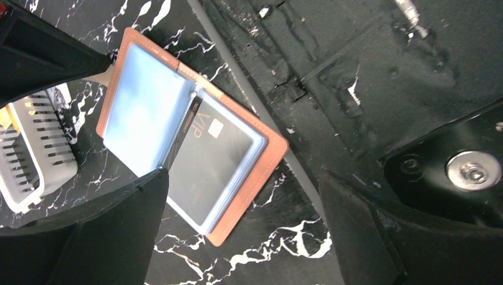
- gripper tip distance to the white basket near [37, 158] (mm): 223
